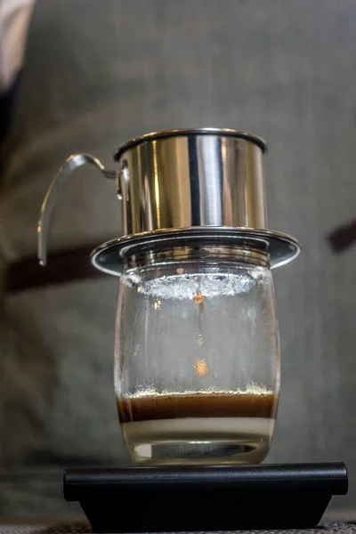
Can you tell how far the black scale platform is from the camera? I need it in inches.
about 14.8 in
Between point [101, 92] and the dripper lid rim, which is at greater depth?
point [101, 92]
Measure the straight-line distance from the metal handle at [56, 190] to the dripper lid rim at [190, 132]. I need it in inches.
about 3.1 in
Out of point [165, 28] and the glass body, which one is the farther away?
point [165, 28]
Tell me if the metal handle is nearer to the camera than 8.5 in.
nope
